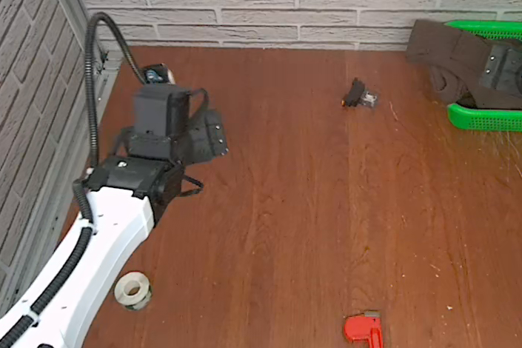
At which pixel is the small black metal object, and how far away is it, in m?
(357, 95), 1.147 m
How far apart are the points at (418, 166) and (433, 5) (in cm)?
36.5
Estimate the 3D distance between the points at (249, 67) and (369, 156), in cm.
36.1
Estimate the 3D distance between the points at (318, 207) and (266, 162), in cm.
14.3
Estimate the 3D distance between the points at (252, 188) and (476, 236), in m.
0.421
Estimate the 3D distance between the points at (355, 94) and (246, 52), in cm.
28.9
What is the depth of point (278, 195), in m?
1.022
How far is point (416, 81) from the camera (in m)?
1.222
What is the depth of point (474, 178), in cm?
105.1
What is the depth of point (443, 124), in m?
1.123
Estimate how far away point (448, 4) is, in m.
1.183
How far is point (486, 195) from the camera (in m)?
1.026
